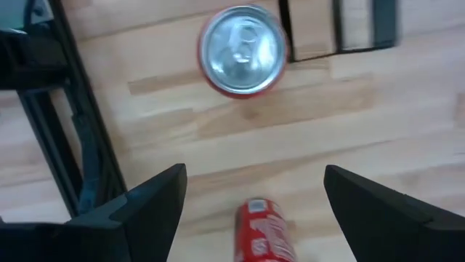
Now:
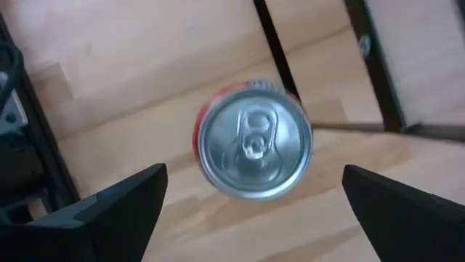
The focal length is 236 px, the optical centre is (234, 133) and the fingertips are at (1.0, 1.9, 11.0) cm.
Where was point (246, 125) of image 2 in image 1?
[238, 37]
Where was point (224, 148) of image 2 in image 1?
[221, 53]
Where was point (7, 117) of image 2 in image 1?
[36, 10]
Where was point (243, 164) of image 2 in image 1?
[233, 67]
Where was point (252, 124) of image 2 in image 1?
[243, 36]
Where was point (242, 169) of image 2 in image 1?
[232, 70]
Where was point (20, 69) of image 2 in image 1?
out of view
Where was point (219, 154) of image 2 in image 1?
[216, 57]
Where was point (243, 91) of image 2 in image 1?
[239, 7]
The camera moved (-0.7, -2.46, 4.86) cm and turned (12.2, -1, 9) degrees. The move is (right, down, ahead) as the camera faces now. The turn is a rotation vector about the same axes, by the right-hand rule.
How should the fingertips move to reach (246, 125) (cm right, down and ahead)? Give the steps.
Same point in image 1: (238, 37)
Lens distortion: small
Without the rotation = (238, 37) rotated by (-12.2, 1, -9) degrees = (231, 92)
Shift in y = 92 - 125 = -33 px
Pixels from centre = 92 - 133 = -41 px
Depth = (focal length · move down - pixels from centre · move ahead) / shift = (236 · (-2.46) - (-41) · 4.86) / (-33) = (-580.56 - (-199.26)) / (-33) = -381.3 / (-33) = 11.6 cm
Right of the camera = (x - centre x) · depth / focal length = (246 - 234) · 11.6 / 236 = 0.6 cm
Down from the camera = (y - centre y) · depth / focal length = (125 - 133) · 11.6 / 236 = -0.4 cm
From the fingertips = (right, down, depth) - fingertips = (0.6, -0.4, 11.6) - (1.0, 1.9, 11.0) = (-0.4, -2.3, 0.6) cm
Between the fingers? no
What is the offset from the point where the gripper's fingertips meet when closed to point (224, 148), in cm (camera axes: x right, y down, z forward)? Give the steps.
Same point in image 1: (221, 53)
Lens distortion: small
Without the rotation = (221, 53) rotated by (-12.2, 1, -9) degrees = (218, 108)
Shift in y = 108 - 148 = -40 px
Pixels from centre = 108 - 133 = -25 px
Depth = (focal length · move down - pixels from centre · move ahead) / shift = (236 · (-2.46) - (-25) · 4.86) / (-40) = (-580.56 - (-121.5)) / (-40) = -459.06 / (-40) = 11.5 cm
Right of the camera = (x - centre x) · depth / focal length = (224 - 234) · 11.5 / 236 = -0.5 cm
Down from the camera = (y - centre y) · depth / focal length = (148 - 133) · 11.5 / 236 = 0.7 cm
From the fingertips = (right, down, depth) - fingertips = (-0.5, 0.7, 11.5) - (1.0, 1.9, 11.0) = (-1.5, -1.2, 0.5) cm
Between the fingers? maybe
